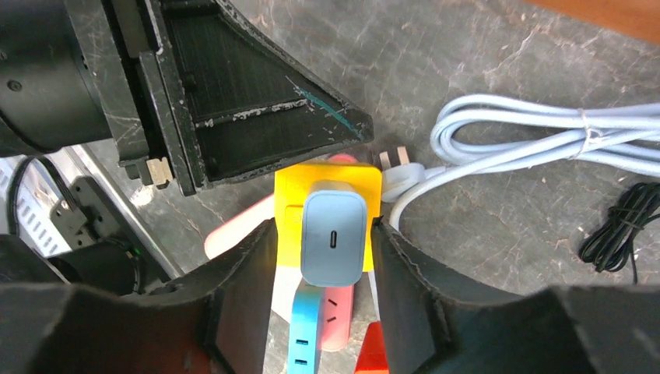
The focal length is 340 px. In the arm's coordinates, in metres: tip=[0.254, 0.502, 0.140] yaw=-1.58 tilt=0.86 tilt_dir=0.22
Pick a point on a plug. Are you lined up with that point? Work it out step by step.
Plug: pixel (404, 175)
Spot straight below the gripper: (324, 225)
Offset right in the picture: about 0.031 m
Offset up in the picture: about 0.020 m
Picture right, in the arm's axes = (cos(yaw), sin(yaw)) = (cos(-1.58), sin(-1.58)) = (-0.009, -1.000)
Picture up, in the arm's axes = (-sin(yaw), cos(yaw)) = (1.000, -0.009)
Move = offset right * picture right + offset up * picture up = 0.031 * (-0.009, -1.000) + 0.020 * (1.000, -0.009) = (0.020, -0.031) m
New position = tip + move = (0.254, 0.502) + (0.020, -0.031) = (0.274, 0.471) m
Distance to move = sqrt(0.020^2 + (-0.031)^2) = 0.037 m
Lined up (within 0.02 m)? 0.037 >= 0.02, so no
